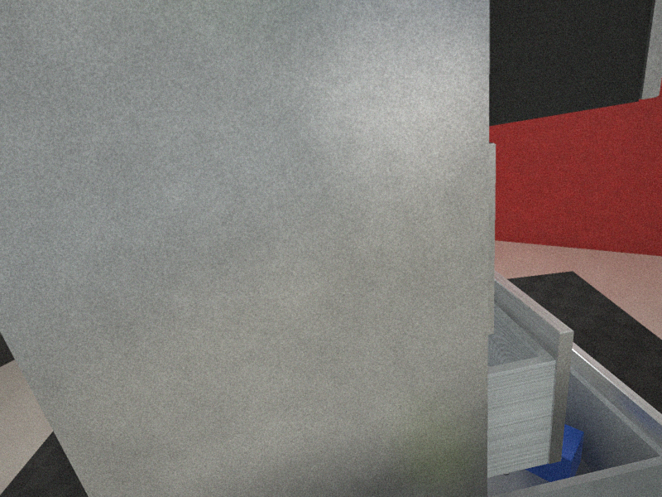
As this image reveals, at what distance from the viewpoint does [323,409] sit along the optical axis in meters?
0.293

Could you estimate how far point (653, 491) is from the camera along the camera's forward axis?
40.7cm

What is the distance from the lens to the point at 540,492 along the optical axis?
15.12 inches

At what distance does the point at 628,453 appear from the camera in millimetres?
445

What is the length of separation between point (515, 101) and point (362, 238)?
12.8cm

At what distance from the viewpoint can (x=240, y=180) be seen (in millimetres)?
226

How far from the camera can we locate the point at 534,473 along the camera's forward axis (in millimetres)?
520

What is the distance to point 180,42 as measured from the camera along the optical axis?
199 millimetres

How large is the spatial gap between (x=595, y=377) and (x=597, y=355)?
11.27 inches

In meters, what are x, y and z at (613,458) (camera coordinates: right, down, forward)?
(0.336, 0.249, 0.470)

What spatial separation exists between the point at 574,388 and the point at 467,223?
406 mm

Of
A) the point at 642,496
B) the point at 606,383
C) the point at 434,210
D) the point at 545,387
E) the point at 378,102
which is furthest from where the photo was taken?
the point at 606,383

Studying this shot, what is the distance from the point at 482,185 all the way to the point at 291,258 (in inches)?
5.01

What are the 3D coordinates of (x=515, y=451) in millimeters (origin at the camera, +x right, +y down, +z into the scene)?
(166, 183, 358)

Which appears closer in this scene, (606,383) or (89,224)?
(89,224)

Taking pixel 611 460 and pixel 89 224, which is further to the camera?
pixel 611 460

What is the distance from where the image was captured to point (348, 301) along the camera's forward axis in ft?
0.865

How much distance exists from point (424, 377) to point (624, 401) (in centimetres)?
31.2

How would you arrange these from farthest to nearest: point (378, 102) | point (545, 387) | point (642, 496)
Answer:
point (642, 496), point (545, 387), point (378, 102)

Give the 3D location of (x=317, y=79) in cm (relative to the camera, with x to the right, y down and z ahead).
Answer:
(-0.7, -9.1, 21.3)

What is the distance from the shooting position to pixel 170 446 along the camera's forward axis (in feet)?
0.939

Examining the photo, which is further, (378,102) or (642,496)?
(642,496)
